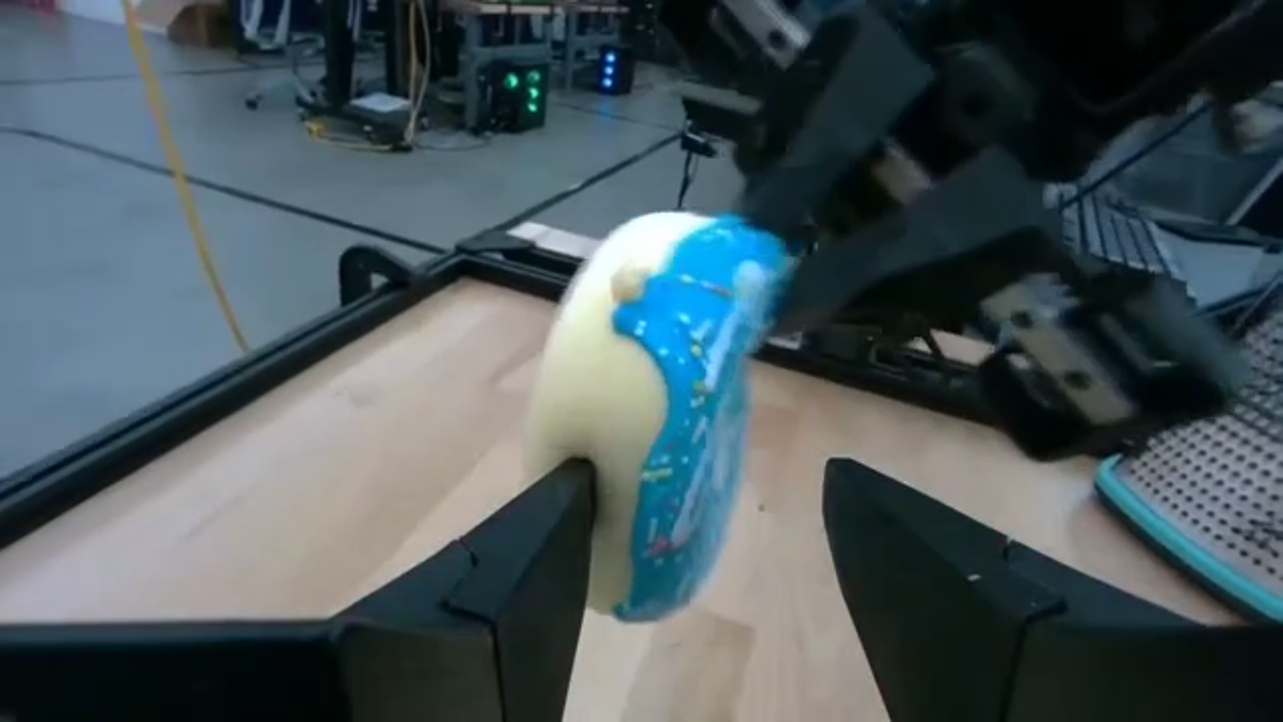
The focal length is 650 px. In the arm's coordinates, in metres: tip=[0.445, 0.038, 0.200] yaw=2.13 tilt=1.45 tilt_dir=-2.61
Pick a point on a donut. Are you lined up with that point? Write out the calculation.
Donut: pixel (672, 402)
Going straight down, the gripper lands at: (706, 481)
Offset right in the picture ≈ -0.009 m
Offset up in the picture ≈ -0.003 m
Picture right, in the arm's axes = (cos(yaw), sin(yaw)) = (cos(2.13), sin(2.13)) = (-0.531, 0.848)
Picture up, in the arm's axes = (-sin(yaw), cos(yaw)) = (-0.848, -0.531)
Move = offset right * picture right + offset up * picture up = -0.009 * (-0.531, 0.848) + (-0.003) * (-0.848, -0.531) = (0.007, -0.006) m
New position = tip + move = (0.445, 0.038) + (0.007, -0.006) = (0.452, 0.032) m
Distance to move = sqrt(0.007^2 + (-0.006)^2) = 0.009 m
Lined up (within 0.02 m)? 0.009 < 0.02, so yes
